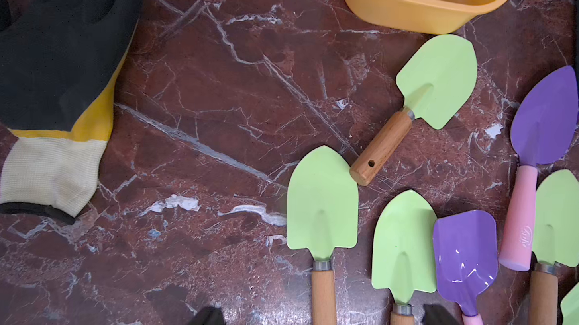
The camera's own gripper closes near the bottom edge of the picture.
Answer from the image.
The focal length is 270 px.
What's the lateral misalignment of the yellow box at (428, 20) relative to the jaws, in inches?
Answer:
Right: 4.0 in.
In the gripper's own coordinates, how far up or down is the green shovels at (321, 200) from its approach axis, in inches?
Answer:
Down: 2.4 in.
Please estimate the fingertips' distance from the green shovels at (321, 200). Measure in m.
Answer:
0.177 m.
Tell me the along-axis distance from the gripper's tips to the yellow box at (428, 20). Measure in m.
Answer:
0.223 m.
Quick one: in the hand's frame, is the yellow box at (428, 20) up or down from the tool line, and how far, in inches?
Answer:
Up: 3.6 in.
